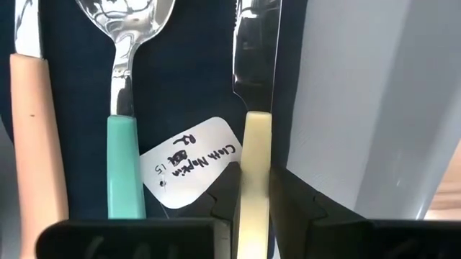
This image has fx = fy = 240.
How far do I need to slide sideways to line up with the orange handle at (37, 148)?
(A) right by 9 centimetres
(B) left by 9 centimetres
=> B
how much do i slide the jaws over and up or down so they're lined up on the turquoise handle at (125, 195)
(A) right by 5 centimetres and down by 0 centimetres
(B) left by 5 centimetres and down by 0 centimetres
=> B
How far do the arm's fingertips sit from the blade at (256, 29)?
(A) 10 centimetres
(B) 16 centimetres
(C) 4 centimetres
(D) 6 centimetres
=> D
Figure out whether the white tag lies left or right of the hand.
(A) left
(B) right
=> A
